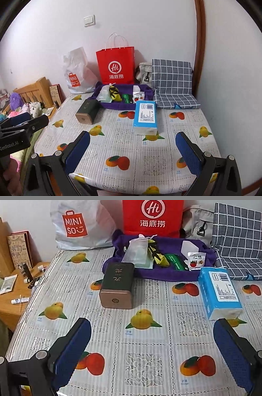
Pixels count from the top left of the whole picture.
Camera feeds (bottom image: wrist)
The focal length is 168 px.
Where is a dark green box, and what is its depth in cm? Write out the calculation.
Location: (117, 285)
Edge pixels: (101, 284), (132, 286)
Apparent size = sqrt((132 - 101)^2 + (286 - 284)^2) = 31 px
True size ≈ 7.7 cm
Depth = focal length * true size / apparent size = 168 * 7.7 / 31 = 41.7 cm
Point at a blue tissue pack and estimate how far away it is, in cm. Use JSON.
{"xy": [220, 292], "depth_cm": 41.9}
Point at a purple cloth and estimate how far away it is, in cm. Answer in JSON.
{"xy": [119, 242], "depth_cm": 61.4}
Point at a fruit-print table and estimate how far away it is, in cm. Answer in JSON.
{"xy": [149, 346], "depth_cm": 35.6}
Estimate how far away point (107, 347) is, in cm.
34.4
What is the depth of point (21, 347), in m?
0.296
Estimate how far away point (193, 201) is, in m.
0.688
